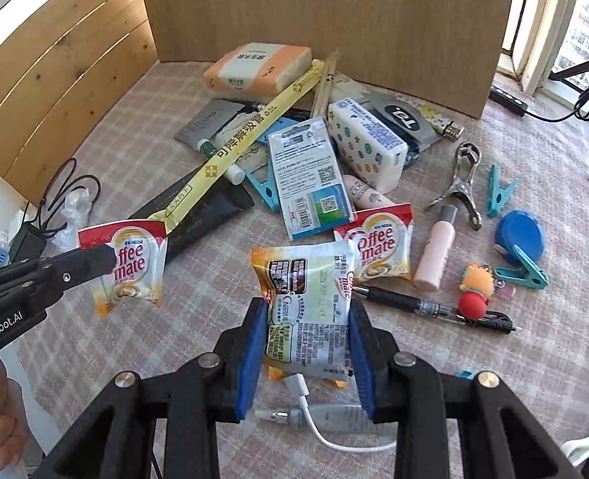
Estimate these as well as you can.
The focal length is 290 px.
Query: What depth does the camera see the dotted box near (366, 144) at? A rough figure will do.
Result: around 198 millimeters
Query: How far is point (473, 55) away from the pen near (435, 307)? A rough figure will do.
Result: around 241 millimeters
Query: please estimate depth for the pen near (435, 307)
A rough figure will do.
Result: around 181 millimeters
Query: Is the distance from the camera to point (157, 137) smaller than the distance from the camera to the blue card near (310, 180)? Yes or no?
Result: no
